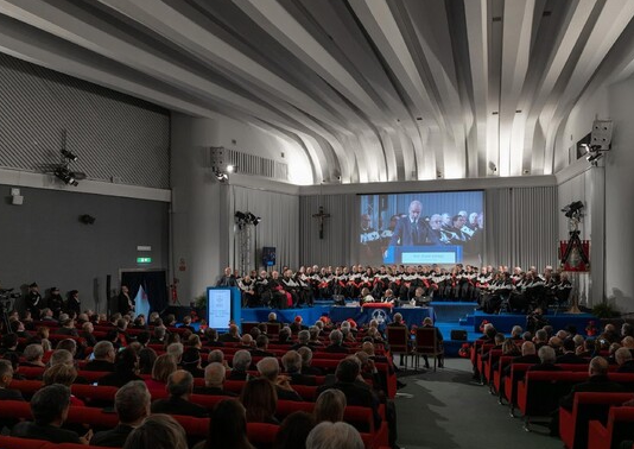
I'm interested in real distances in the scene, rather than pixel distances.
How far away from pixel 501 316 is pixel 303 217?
10.2 meters

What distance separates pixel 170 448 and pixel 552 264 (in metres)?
19.4

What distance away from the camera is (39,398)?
3038 mm

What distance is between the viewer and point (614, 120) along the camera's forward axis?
44.2 feet

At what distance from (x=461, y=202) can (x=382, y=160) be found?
3321 mm

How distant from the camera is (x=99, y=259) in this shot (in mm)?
15204

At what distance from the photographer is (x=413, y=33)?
11.9m

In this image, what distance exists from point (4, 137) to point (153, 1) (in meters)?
5.67

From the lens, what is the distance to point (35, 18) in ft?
32.2

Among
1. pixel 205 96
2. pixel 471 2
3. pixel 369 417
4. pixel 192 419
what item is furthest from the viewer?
pixel 205 96

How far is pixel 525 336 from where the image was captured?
345 inches

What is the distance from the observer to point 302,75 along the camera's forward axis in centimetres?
1443

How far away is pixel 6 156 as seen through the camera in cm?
1282

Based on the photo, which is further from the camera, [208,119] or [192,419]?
[208,119]

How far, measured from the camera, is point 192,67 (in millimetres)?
13615

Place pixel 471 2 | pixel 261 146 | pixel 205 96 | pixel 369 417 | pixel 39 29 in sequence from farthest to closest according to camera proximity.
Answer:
pixel 261 146 → pixel 205 96 → pixel 39 29 → pixel 471 2 → pixel 369 417

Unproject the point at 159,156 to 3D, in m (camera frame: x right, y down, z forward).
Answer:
(-4.69, -2.03, 17.39)

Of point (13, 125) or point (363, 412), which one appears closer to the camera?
point (363, 412)

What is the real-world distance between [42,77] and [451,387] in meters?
11.5

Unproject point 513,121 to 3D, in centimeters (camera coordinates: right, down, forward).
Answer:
(628, -328, 1872)

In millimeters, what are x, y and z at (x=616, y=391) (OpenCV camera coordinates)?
(2701, 1503, 5272)

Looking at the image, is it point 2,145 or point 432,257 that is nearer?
point 2,145

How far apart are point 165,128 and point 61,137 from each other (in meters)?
3.89
